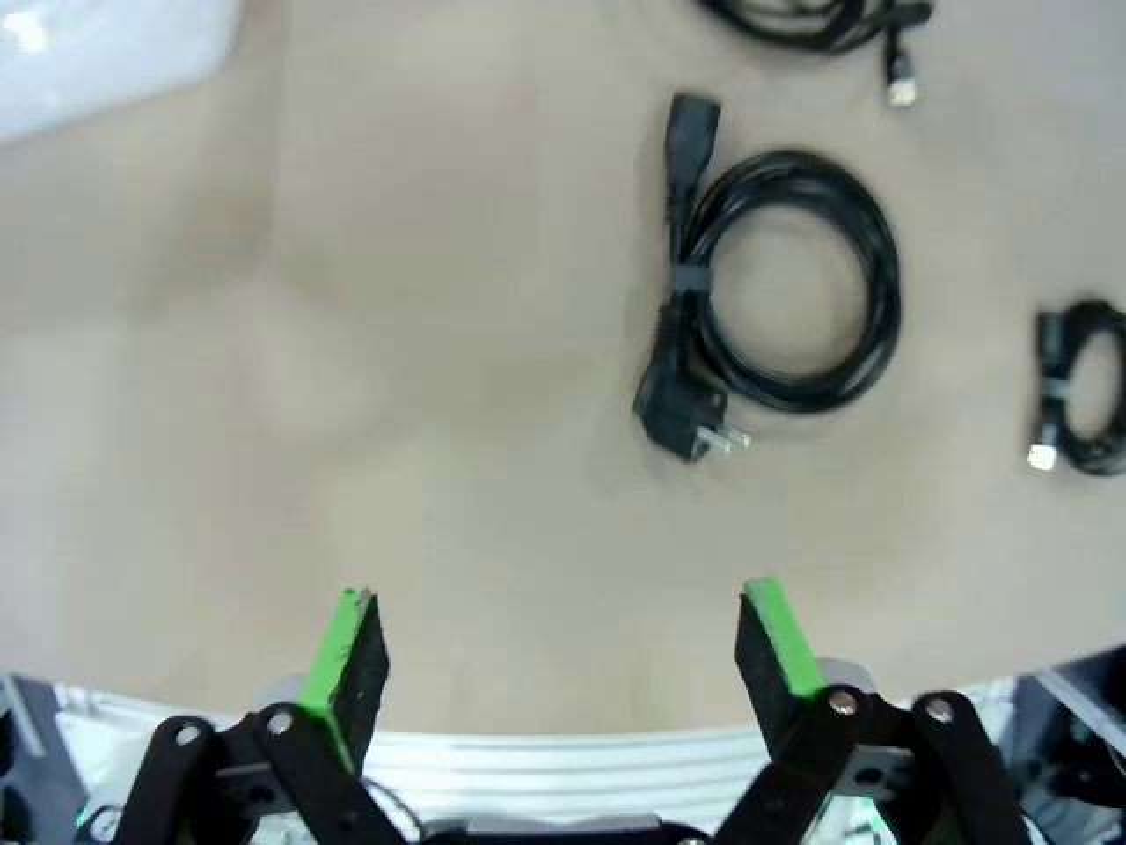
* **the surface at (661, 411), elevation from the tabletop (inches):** 1.1
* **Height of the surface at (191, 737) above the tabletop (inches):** 8.6
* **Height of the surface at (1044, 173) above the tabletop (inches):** 0.0
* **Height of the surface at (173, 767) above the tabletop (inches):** 8.9
